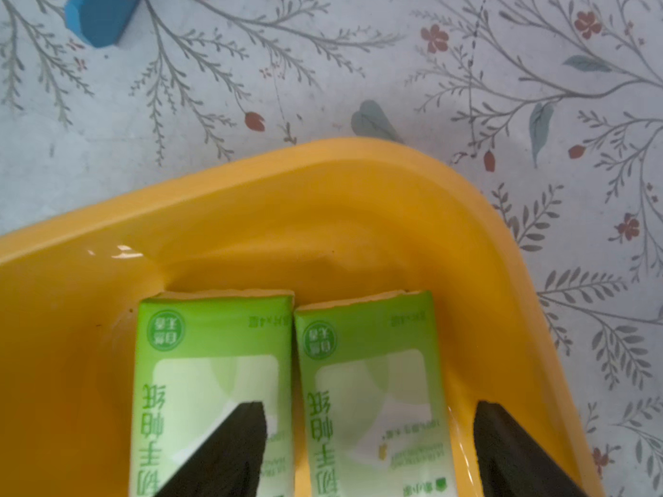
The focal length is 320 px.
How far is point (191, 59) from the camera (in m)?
0.14
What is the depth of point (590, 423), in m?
0.16
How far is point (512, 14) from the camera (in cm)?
17.3
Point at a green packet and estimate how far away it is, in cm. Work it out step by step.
Position in the image: (377, 420)
Opposite edges: (305, 420), (445, 402)
Span in the image = √((445 − 305)² + (420 − 402)²) = 141 px
Actual span ≈ 5.2 cm
Depth = focal length × actual span ÷ span in the image = 320 × 5.2 ÷ 141 = 11.8 cm
